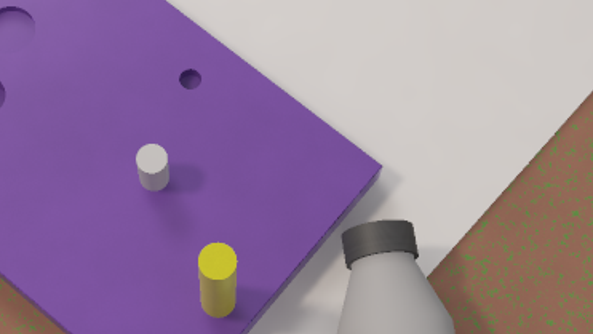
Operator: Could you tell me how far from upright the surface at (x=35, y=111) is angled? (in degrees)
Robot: 90°
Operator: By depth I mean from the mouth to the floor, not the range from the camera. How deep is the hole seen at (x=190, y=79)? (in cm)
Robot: 0.7 centimetres
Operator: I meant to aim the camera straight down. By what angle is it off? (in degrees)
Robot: 20°
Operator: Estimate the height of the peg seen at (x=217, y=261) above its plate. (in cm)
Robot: 6.1 centimetres
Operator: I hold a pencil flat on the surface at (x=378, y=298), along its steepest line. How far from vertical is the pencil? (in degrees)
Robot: 60°
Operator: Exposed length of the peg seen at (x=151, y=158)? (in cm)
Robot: 2.3 centimetres
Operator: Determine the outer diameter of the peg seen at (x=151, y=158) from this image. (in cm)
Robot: 1.3 centimetres
